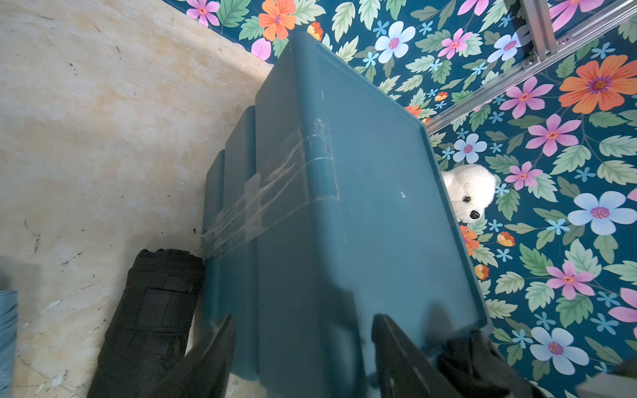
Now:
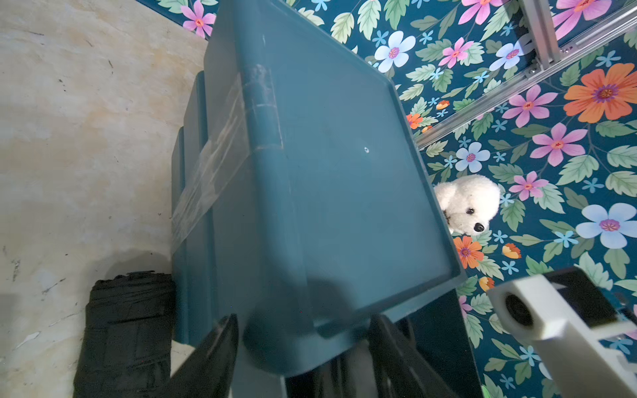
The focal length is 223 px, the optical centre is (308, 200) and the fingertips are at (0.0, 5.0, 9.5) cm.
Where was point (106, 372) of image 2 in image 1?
[136, 331]
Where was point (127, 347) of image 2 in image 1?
[158, 313]
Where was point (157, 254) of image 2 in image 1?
[167, 233]
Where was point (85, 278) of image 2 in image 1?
[100, 253]
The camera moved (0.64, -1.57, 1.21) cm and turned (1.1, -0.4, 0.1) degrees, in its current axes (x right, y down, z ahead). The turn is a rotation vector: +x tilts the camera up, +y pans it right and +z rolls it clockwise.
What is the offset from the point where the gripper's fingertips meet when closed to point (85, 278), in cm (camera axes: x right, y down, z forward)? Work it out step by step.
In image 1: (100, 253)
Lens distortion: small
With the camera's turn undone = (100, 253) rotated by (-1.1, 0.4, -0.1) degrees = (102, 258)
Shift in y = 258 - 278 = -20 px
Pixels from centre = 258 - 200 = 58 px
Depth = (focal length * move down - pixels from centre * move ahead) / shift = (223 * (-1.57) - 58 * 1.21) / (-20) = (-350.11 - 70.18) / (-20) = -420.29 / (-20) = 21.0 cm
Right of the camera: about -21.2 cm
Down from the camera: about 6.9 cm
From the fingertips = (right, down, depth) - fingertips = (-21.2, 6.9, 21.0) - (0.0, 5.0, 9.5) = (-21.2, 1.9, 11.5) cm
If I closed now, would that point be between the fingertips? no
